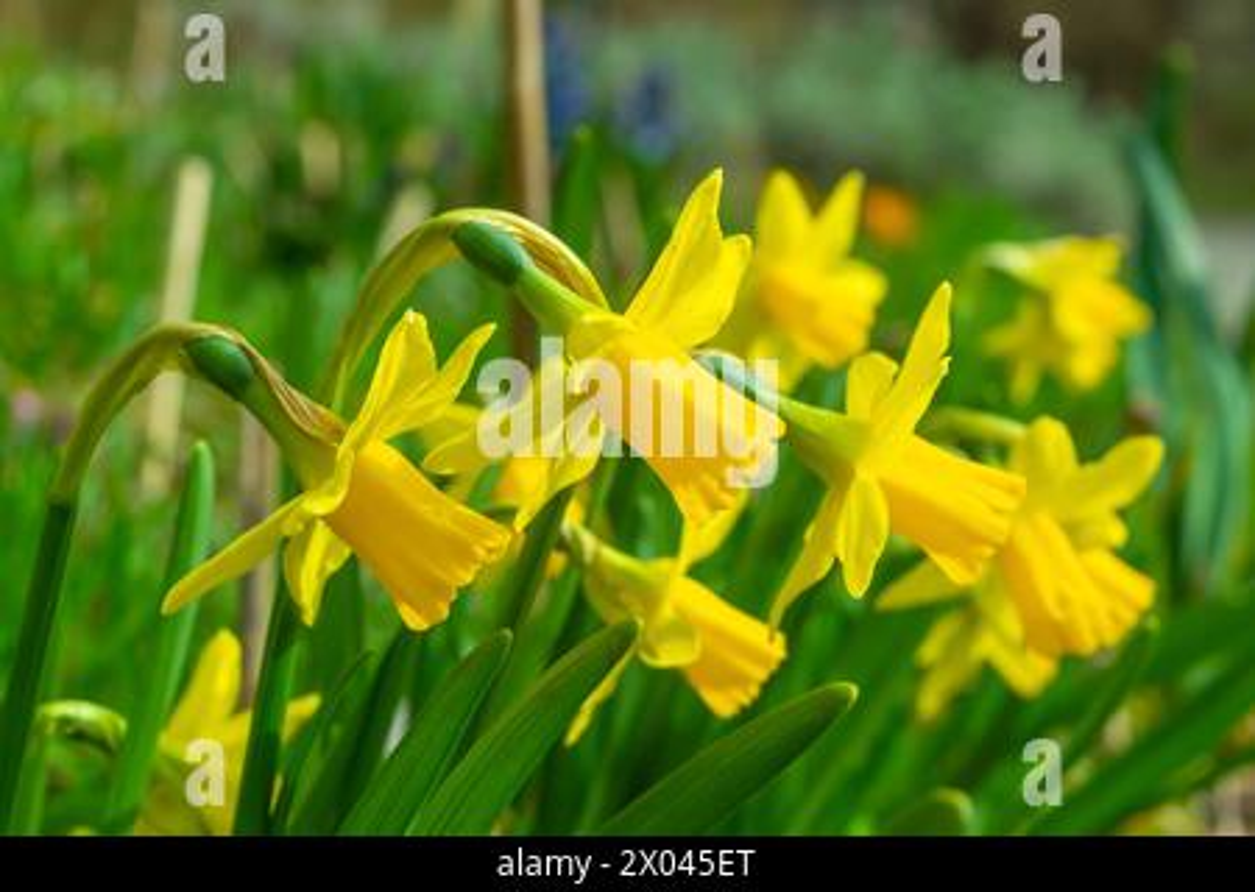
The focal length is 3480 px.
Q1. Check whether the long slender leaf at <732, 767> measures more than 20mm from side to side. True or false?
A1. false

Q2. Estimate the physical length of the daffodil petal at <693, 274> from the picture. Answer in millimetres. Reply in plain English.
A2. Taking its longest dimension, the daffodil petal at <693, 274> measures about 22mm.

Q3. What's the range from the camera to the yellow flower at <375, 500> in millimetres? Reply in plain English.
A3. Seen from the camera, the yellow flower at <375, 500> lies at a depth of 456mm.

